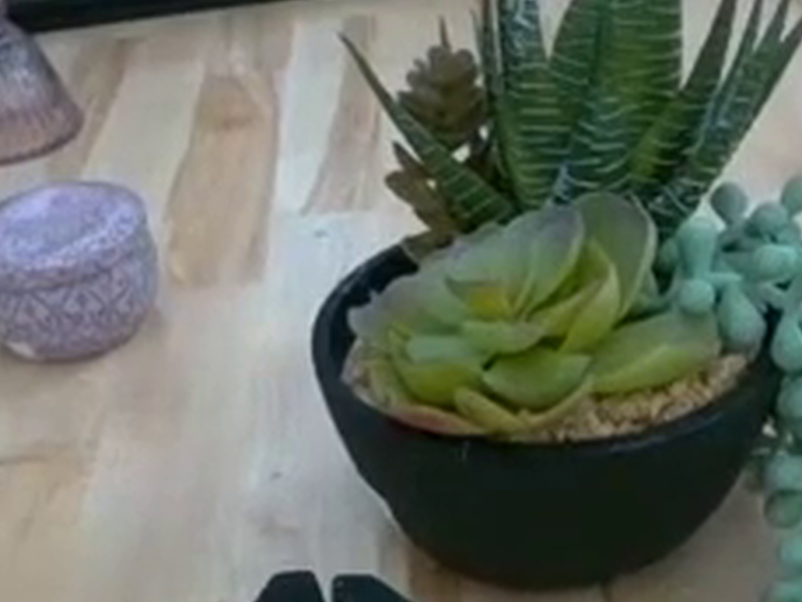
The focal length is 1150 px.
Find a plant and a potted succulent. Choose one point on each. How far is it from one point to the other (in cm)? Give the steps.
Plant: pixel (499, 337), depth ≈ 22.1 cm
Potted succulent: pixel (576, 355), depth ≈ 22.0 cm
Gap in the image plane ≈ 1.5 cm
Depth gap = 22.1 - 22.0 = 0.1 cm
Total distance = √(gap in the image plane² + depth gap²) = √(1.5² + 0.1²) = 1.5 cm
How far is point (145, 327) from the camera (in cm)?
38.6
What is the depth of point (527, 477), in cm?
22.1
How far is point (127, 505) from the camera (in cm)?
31.3
